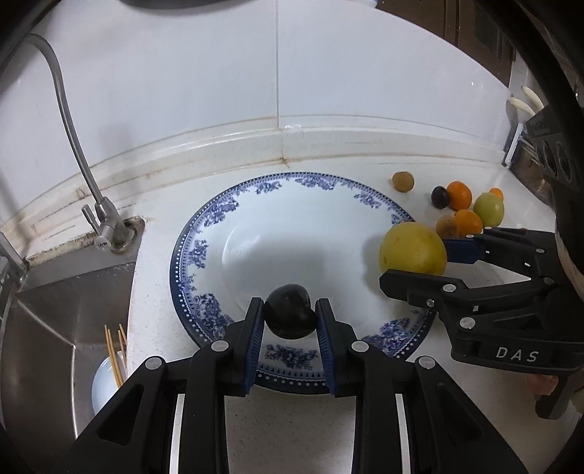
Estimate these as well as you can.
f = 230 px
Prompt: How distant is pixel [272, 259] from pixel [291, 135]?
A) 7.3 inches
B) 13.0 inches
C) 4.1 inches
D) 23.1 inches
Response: A

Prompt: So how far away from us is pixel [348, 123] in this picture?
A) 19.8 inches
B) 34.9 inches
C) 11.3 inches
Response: C

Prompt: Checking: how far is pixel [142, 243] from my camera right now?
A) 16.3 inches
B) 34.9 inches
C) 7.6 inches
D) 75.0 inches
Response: C

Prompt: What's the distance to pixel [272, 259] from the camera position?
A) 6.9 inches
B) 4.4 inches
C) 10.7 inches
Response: A

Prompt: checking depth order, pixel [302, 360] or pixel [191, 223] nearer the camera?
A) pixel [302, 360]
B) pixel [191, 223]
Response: A

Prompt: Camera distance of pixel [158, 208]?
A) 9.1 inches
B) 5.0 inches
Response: A

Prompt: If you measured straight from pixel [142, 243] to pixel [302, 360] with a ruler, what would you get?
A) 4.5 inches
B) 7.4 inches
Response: B

